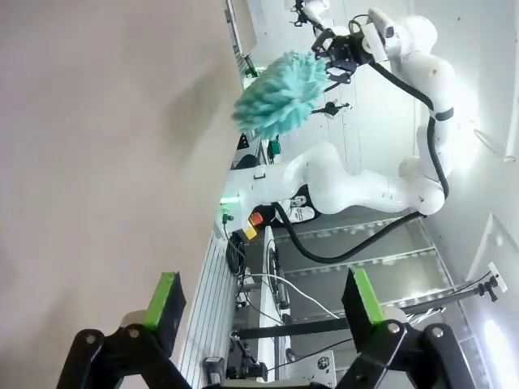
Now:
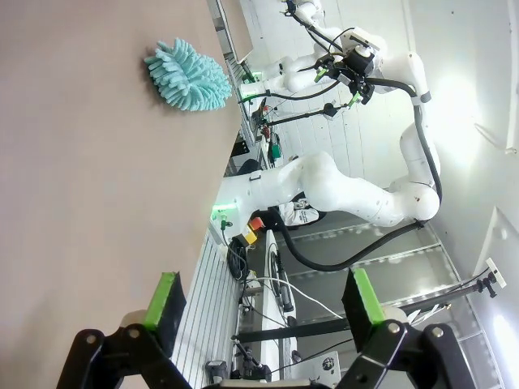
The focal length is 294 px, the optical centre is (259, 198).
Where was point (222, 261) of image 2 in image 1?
[221, 255]
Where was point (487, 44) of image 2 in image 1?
[491, 52]
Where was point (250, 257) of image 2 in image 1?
[248, 252]
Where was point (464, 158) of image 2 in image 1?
[462, 163]
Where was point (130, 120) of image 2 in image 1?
[144, 102]
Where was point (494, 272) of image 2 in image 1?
[495, 276]
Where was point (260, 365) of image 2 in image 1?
[257, 363]
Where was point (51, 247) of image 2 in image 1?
[58, 233]
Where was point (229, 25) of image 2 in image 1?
[236, 19]
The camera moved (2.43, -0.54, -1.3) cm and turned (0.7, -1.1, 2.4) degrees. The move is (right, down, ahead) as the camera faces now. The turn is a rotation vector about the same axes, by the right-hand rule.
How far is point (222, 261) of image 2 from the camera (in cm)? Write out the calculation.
Same point in image 1: (221, 255)
Lens distortion: small
Corrected for the turn = (221, 255) rotated by (-0.7, 1.1, -2.4) degrees = (229, 260)
Shift in x = 229 - 222 = 7 px, too small to triangulate
Estimated depth ~ 87.8 cm
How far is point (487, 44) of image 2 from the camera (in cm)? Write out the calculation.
Same point in image 1: (491, 52)
Lens distortion: too large to triangulate
Estimated depth ~ 184.0 cm
